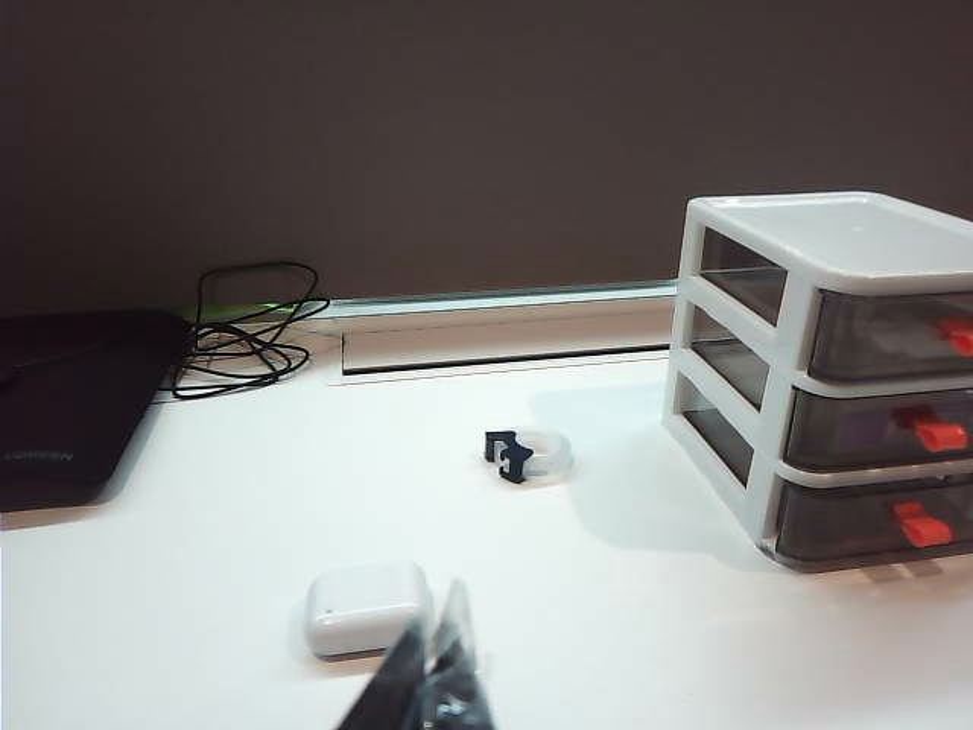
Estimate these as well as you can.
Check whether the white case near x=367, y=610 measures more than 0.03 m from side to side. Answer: Yes.
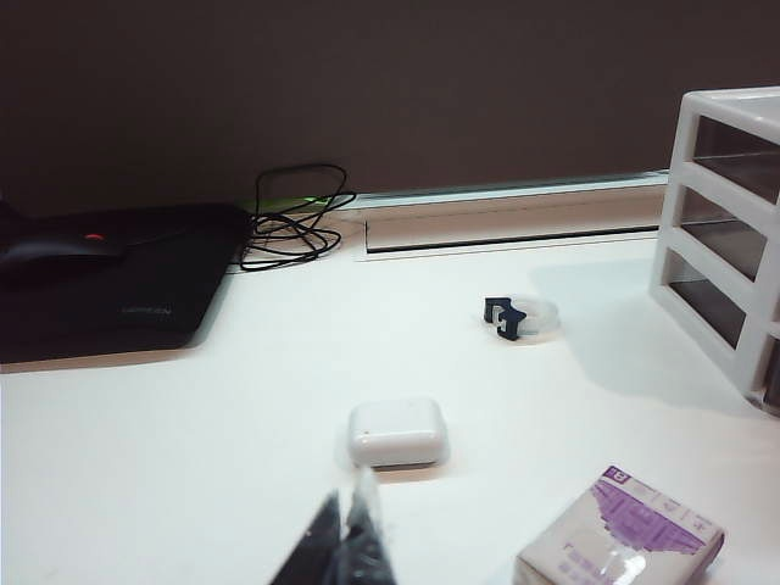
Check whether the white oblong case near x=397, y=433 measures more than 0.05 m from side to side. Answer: No.
